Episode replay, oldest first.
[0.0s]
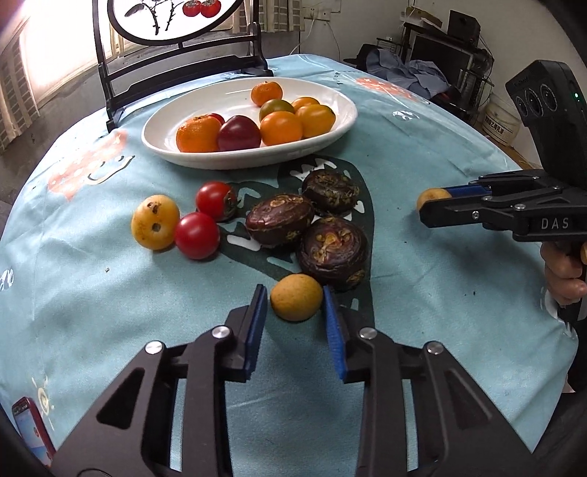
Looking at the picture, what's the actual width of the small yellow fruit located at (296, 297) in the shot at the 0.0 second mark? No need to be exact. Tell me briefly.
Just about 27 mm.

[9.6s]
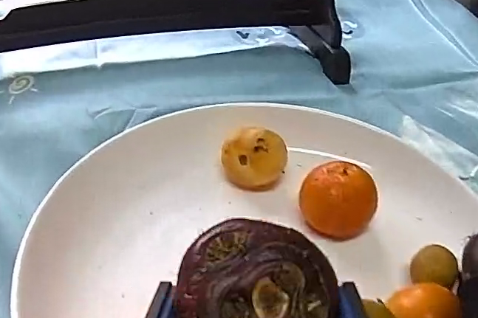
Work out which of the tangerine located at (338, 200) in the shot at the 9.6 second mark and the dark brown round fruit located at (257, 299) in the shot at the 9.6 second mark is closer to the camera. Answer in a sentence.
The dark brown round fruit is nearer.

